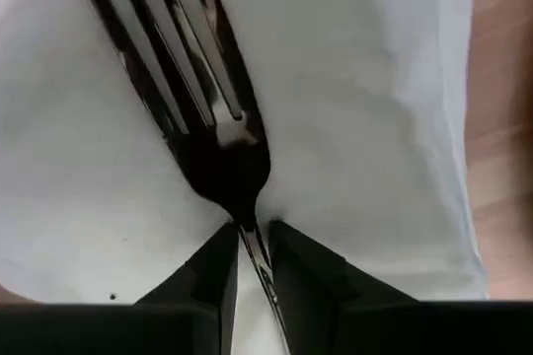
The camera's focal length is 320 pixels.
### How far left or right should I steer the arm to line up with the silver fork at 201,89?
I'd say 0.6 inches left.

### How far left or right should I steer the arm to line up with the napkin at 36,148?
I'd say 2.7 inches left.

